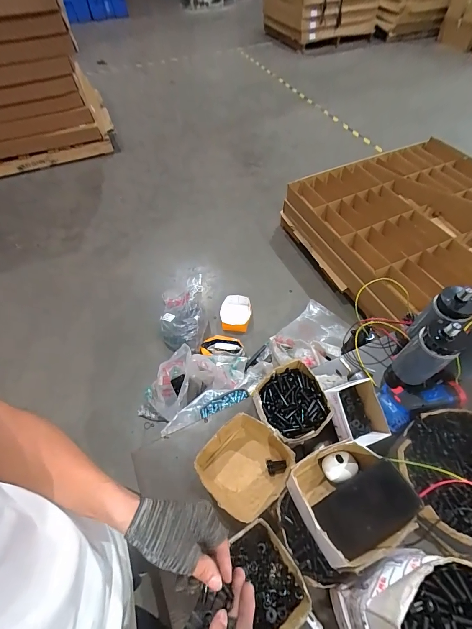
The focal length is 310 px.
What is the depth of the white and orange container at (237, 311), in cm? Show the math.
Edge pixels: (236, 294), (236, 332)
Physical span ~ 19.7 cm
Apparent span = 332 - 294 = 38 px
Distance from the camera = focal length * physical span / apparent span = 310 * 19.7 / 38 = 160.7 cm
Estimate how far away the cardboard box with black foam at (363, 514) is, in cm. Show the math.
Edge pixels: (313, 452), (379, 559)
Physical span ~ 20.6 cm
Apparent span = sqrt((379 - 313)**2 + (559 - 452)**2) = 126 px
Distance from the camera = focal length * physical span / apparent span = 310 * 20.6 / 126 = 50.7 cm
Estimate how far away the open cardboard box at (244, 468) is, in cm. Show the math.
Edge pixels: (280, 440), (217, 504)
Physical span ~ 17.8 cm
Apparent span = sqrt((280 - 217)**2 + (504 - 440)**2) = 90 px
Distance from the camera = focal length * physical span / apparent span = 310 * 17.8 / 90 = 61.3 cm
